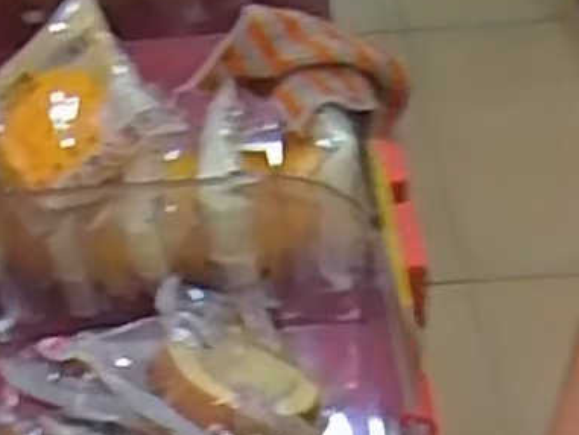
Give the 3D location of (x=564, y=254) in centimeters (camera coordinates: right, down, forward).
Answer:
(42.8, 5.8, 182.7)

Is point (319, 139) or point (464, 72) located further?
point (464, 72)

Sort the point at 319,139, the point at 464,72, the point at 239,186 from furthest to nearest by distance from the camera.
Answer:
the point at 464,72 → the point at 319,139 → the point at 239,186

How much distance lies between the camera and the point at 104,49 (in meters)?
0.750

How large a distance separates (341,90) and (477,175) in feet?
3.638

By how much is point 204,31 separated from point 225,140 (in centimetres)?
29.7

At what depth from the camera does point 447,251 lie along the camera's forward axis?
70.15 inches

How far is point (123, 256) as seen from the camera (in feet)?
2.516

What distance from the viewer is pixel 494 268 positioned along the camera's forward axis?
1.793 m

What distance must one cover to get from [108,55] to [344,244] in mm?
202

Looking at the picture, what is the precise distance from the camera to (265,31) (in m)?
0.813

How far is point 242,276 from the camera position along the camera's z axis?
78.9cm

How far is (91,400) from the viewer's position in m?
0.655

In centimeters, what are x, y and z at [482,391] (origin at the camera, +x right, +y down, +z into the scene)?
(28.3, 25.7, 171.2)

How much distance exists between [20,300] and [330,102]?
257 mm

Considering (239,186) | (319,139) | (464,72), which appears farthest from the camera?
(464,72)

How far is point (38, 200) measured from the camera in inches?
27.89

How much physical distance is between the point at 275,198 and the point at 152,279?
4.77 inches

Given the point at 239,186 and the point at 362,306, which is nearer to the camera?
the point at 239,186

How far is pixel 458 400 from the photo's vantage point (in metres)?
1.702

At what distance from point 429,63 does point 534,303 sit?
0.451 meters

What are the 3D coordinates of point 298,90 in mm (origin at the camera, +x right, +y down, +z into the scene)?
(6, -90, 813)
